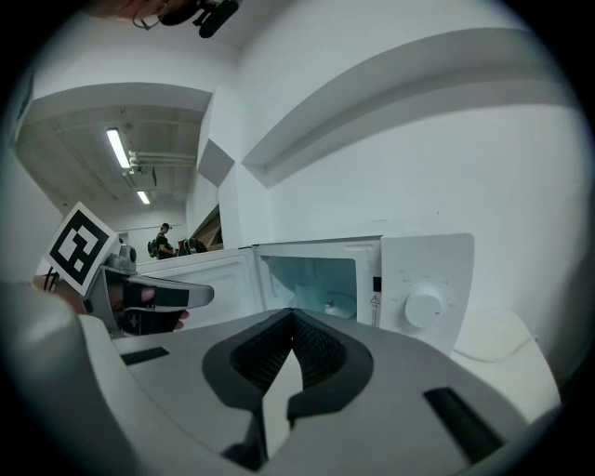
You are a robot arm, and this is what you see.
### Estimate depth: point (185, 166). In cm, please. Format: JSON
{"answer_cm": 256.2}

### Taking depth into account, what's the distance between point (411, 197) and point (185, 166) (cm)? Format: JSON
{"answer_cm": 399.6}

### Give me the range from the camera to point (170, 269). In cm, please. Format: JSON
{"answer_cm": 25.9}

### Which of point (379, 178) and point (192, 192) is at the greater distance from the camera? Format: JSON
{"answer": "point (192, 192)"}

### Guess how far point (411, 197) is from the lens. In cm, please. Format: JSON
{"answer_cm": 34.3}

